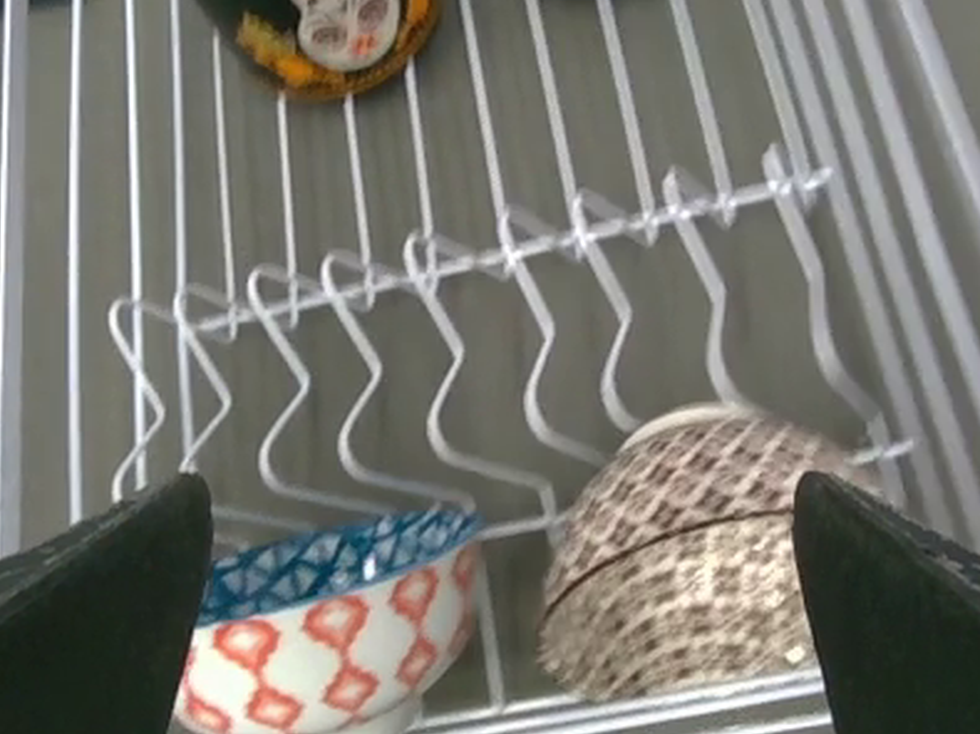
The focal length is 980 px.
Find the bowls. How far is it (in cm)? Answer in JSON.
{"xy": [331, 626], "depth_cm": 25.5}
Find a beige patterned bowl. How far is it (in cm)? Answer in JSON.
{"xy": [713, 551], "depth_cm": 24.4}
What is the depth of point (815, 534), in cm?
13.9
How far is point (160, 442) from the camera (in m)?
0.42
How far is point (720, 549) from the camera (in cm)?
24.4
